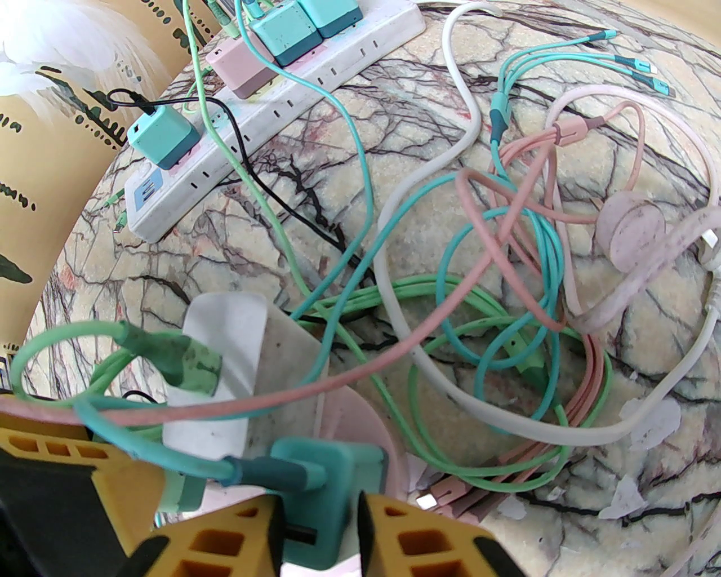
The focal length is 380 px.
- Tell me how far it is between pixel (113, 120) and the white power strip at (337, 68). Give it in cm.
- 41.3 cm
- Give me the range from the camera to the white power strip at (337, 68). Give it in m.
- 0.249 m
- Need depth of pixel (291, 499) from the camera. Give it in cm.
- 9.1 cm
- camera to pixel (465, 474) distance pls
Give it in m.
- 0.129 m
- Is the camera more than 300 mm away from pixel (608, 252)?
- no
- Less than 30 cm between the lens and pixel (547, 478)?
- yes
